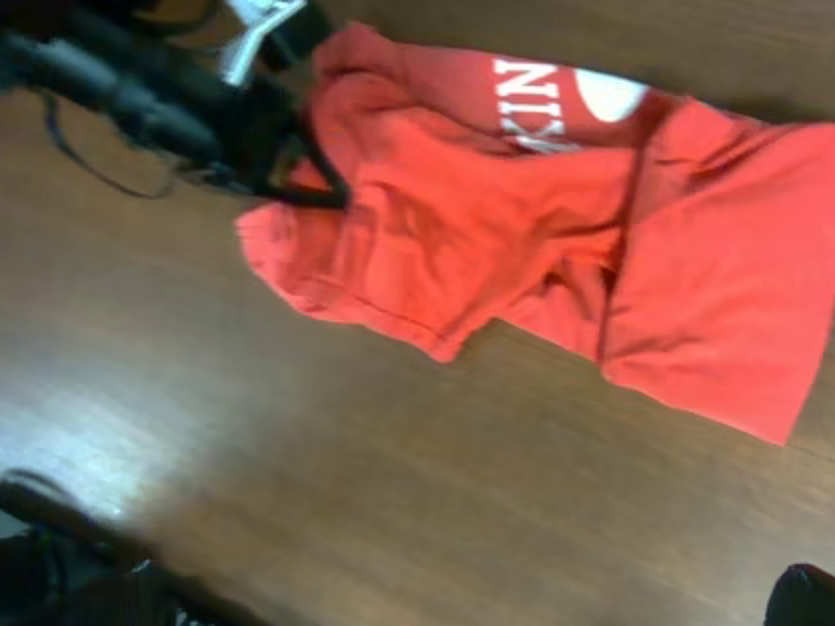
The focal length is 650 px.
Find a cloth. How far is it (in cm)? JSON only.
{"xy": [584, 209], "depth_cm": 42.0}
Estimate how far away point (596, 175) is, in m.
0.41
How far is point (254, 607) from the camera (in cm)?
46.0
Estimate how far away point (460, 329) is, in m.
0.43
